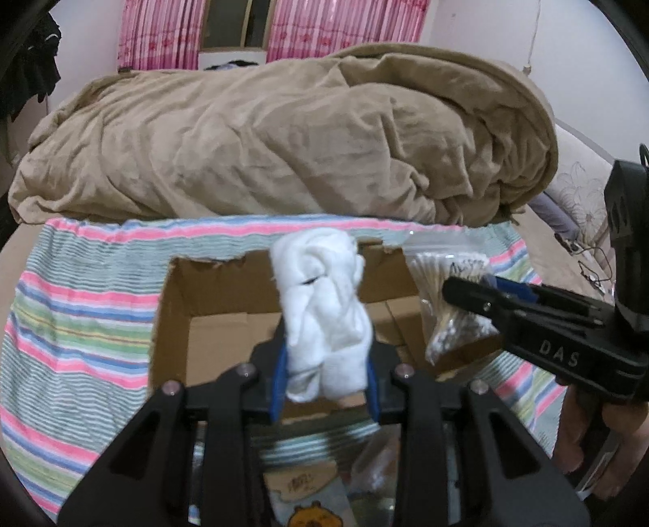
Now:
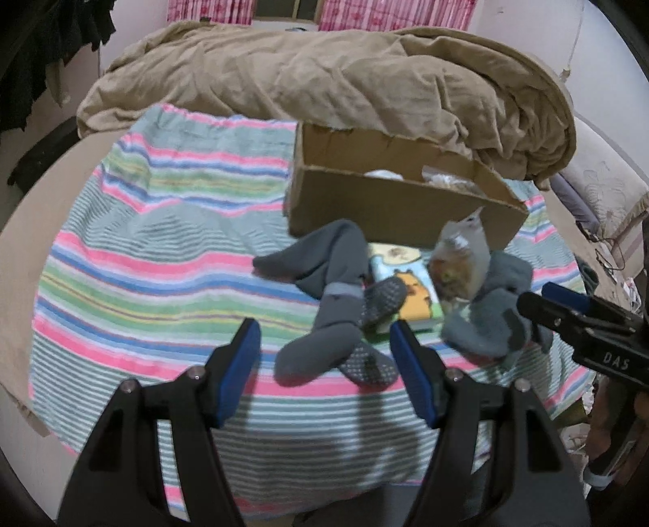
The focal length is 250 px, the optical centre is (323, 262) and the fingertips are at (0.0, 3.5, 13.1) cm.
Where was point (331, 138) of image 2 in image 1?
[220, 273]
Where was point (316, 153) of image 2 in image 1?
[207, 293]
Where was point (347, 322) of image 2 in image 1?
out of view
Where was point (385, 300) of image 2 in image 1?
out of view
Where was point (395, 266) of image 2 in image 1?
[296, 502]
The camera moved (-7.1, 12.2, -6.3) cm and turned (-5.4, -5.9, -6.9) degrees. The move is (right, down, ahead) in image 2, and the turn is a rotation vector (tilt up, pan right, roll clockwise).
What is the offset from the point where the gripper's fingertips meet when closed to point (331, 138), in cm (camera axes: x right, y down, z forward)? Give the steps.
Same point in image 1: (220, 273)
Lens distortion: too large to triangulate
Depth ≈ 25.3 cm
Right of the camera ≈ 0.9 cm
Down from the camera ≈ -13.9 cm
Offset = (right, down, depth) - fingertips = (0.9, -13.9, 25.3) - (0.0, 3.5, 13.1) = (0.9, -17.4, 12.2) cm
Between the fingers? no
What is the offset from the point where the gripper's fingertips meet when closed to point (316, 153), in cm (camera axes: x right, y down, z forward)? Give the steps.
Same point in image 1: (207, 293)
Lens distortion: too large to triangulate
Depth ≈ 26.2 cm
Right of the camera ≈ -0.7 cm
Down from the camera ≈ -12.3 cm
Offset = (right, down, depth) - fingertips = (-0.7, -12.3, 26.2) - (0.0, 3.5, 13.1) = (-0.7, -15.8, 13.1) cm
Between the fingers? no
